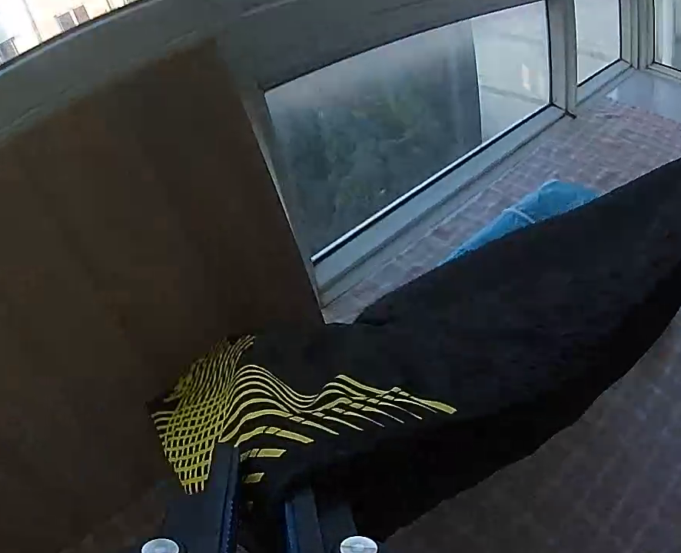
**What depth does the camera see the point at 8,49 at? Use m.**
Approximately 0.379 m

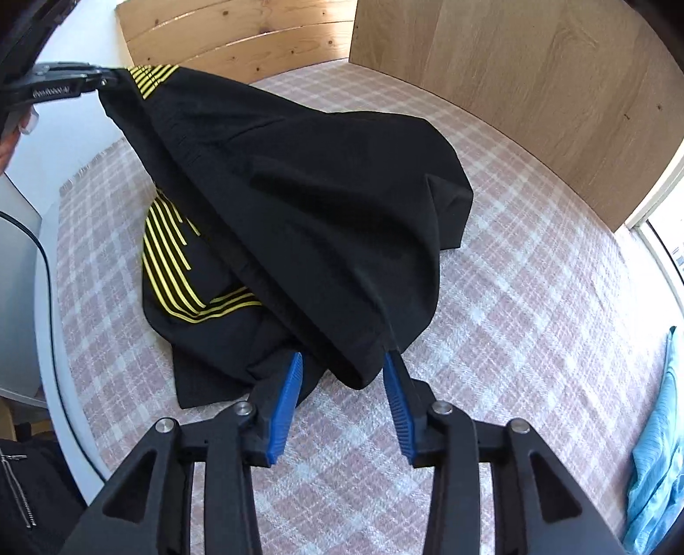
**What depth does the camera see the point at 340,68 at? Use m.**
Approximately 0.391 m

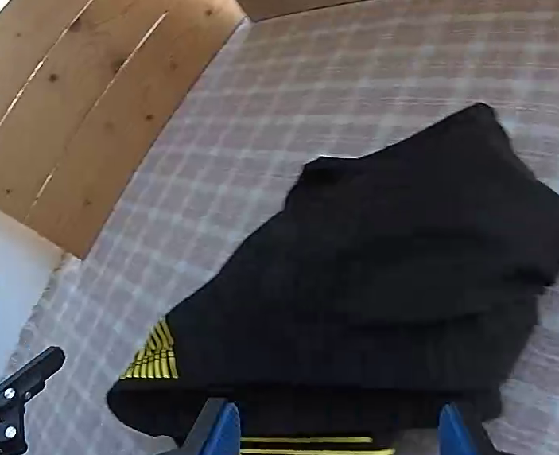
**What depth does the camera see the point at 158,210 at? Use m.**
Approximately 0.526 m

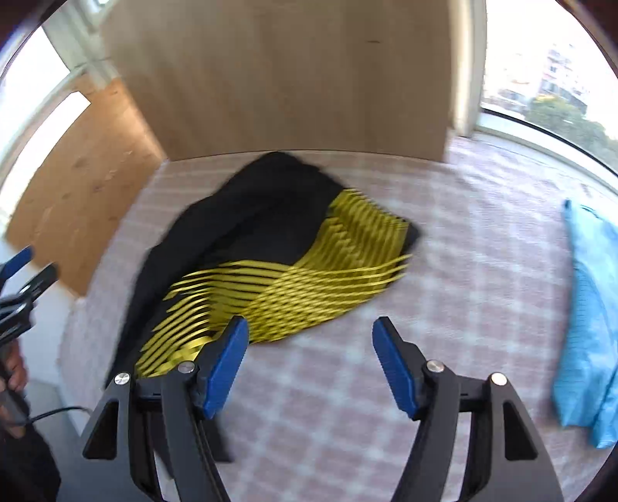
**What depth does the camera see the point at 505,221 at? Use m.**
Approximately 0.192 m

